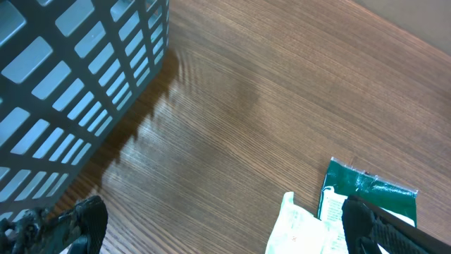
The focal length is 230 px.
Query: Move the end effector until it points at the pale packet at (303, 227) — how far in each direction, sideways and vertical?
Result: 9.9 cm right, 17.2 cm down
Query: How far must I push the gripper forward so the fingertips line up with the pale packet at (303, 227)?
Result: about 13.6 cm
